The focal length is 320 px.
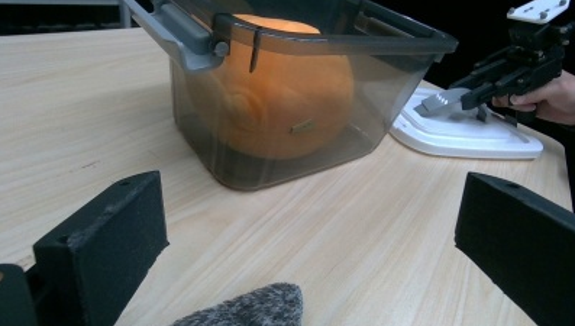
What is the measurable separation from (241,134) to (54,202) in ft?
0.422

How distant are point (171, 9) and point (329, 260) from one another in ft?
0.650

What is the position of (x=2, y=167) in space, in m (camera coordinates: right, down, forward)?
(-0.196, 0.003, 0.211)

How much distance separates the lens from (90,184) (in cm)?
21.8

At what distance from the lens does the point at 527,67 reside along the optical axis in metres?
0.410

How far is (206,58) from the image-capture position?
17.9 centimetres

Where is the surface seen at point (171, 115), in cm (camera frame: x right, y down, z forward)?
(-11.5, -4.7, 31.0)

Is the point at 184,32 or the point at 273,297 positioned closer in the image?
the point at 273,297

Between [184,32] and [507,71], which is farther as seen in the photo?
[507,71]

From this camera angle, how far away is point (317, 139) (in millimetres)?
256

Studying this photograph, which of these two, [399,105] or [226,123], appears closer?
[226,123]

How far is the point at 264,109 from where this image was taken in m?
0.200

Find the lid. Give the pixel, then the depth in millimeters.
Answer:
(469, 141), 392 millimeters

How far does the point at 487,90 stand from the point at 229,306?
42.1cm

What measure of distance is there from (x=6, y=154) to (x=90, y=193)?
73 millimetres

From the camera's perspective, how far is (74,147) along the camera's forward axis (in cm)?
24.3

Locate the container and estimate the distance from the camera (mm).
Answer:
(194, 42), 179 mm

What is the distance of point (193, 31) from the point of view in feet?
0.598

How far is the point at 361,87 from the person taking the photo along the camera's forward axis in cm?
24.2
